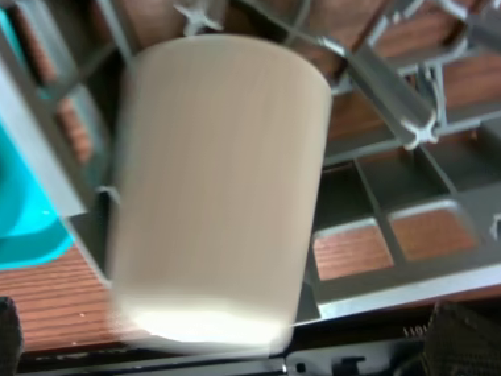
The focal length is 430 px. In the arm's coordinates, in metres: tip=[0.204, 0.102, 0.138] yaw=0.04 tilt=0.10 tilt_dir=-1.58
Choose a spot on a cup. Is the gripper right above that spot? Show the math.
Cup: pixel (219, 181)
Where the gripper would land: (222, 248)
Error right in the picture ≈ 0.000 m
Error up in the picture ≈ 0.013 m
Picture right, in the arm's axes = (cos(yaw), sin(yaw)) = (cos(0.04), sin(0.04)) = (0.999, 0.040)
Picture up, in the arm's axes = (-sin(yaw), cos(yaw)) = (-0.040, 0.999)
Move = error right × picture right + error up × picture up = 0.000 × (0.999, 0.040) + 0.013 × (-0.040, 0.999) = (-0.001, 0.013) m
New position = tip + move = (0.204, 0.102) + (-0.001, 0.013) = (0.203, 0.115) m
Distance to move = √((-0.001)² + 0.013²) = 0.013 m
Lined up (within 0.02 m)? 0.013 < 0.02, so yes
